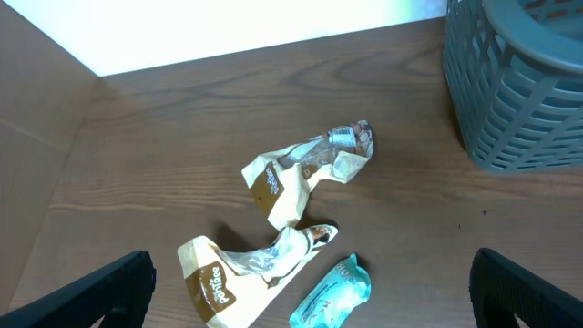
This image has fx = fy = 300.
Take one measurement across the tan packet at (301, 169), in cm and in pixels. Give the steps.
Actual span ≈ 21.7 cm
Opposite edges: (258, 206), (361, 120)
Apparent span = sqrt((361 - 258)^2 + (206 - 120)^2) = 134 px
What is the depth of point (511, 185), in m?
0.40
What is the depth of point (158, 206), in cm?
53.9
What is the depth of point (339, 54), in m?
0.57
